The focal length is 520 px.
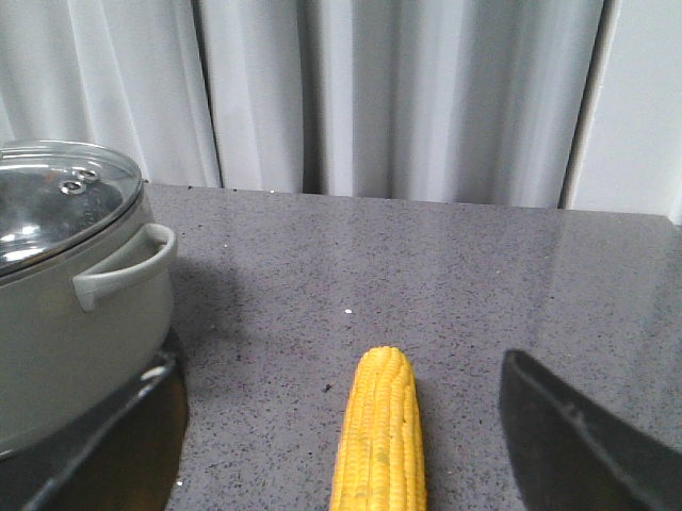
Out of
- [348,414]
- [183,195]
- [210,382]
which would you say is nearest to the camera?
[348,414]

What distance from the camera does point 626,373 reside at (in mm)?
409

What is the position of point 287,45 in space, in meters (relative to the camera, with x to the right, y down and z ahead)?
(-0.071, -0.242, 0.637)

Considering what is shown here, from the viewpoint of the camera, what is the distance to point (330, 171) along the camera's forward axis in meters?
0.71

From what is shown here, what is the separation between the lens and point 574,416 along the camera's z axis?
0.08 m

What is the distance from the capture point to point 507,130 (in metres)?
0.67

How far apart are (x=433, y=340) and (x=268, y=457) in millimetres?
171

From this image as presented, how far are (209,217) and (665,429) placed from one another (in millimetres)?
504

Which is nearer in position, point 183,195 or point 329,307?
point 329,307

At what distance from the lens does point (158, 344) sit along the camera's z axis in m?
0.41

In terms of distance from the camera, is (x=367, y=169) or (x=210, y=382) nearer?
(x=210, y=382)

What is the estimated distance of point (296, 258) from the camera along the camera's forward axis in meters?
0.56

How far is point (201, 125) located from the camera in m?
0.69

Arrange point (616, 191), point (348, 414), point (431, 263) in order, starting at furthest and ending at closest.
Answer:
point (616, 191) > point (431, 263) > point (348, 414)

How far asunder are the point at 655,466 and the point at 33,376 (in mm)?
334

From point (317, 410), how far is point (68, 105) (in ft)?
1.97

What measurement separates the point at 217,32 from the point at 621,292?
1.746ft

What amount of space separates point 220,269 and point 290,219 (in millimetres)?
129

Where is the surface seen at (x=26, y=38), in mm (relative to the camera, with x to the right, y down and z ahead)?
(-420, -270, 691)

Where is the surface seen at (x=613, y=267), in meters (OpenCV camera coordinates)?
(0.275, 0.024, 0.540)

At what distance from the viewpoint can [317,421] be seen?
366 millimetres

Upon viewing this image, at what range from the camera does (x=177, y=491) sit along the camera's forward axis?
1.049 ft

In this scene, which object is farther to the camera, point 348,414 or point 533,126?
point 533,126
